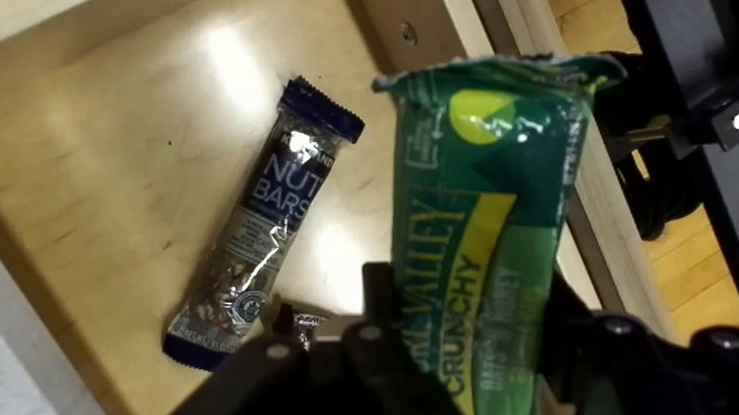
Question: Tell me the distance from the viewpoint to the point at (38,135). (Unit: centimeters) Format: JSON
Answer: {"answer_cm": 30.4}

Question: Give me the direct distance from the point at (120,276) to the point at (151,292). (Unit: centimeters) Format: JSON
Answer: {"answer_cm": 1.8}

Question: Which of the point at (433,139) and the point at (120,276) is at the front, depth-wise? Format: JSON
Answer: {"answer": "point at (433,139)"}

Question: What's the as-the-crow-flies distance from the point at (70,323) to the point at (113,157) in centimeters? Format: JSON
Answer: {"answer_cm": 8.9}

Question: I want to know how far the point at (369,50) is from the camera. (Unit: centimeters) Format: JSON
Answer: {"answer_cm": 34.9}

Question: The point at (369,50) to the point at (433,139), how far in centimeters? Format: JSON
Answer: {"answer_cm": 22.8}

